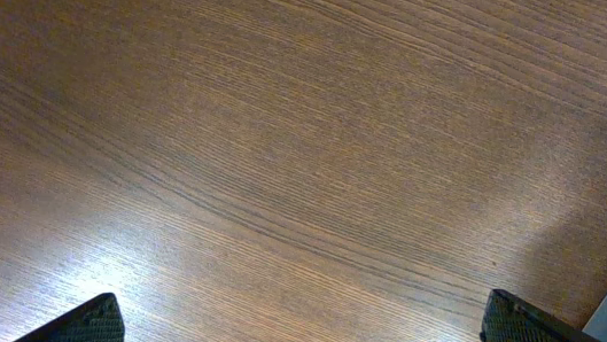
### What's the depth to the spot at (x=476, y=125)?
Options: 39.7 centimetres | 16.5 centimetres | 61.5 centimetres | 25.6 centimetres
25.6 centimetres

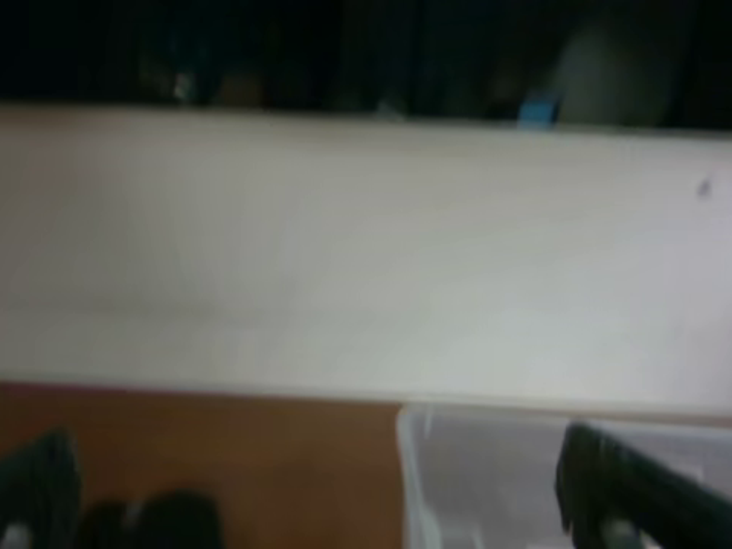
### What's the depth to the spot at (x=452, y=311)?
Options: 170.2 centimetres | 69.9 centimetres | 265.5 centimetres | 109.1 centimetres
69.9 centimetres

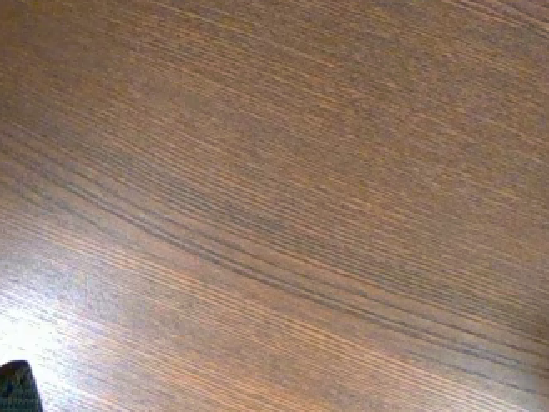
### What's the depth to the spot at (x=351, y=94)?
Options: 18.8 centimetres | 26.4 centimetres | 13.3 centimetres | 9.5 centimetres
26.4 centimetres

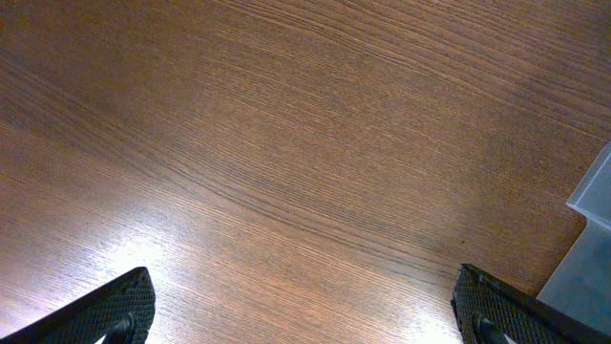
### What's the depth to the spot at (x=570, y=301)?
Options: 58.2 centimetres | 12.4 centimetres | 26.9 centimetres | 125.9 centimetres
26.9 centimetres

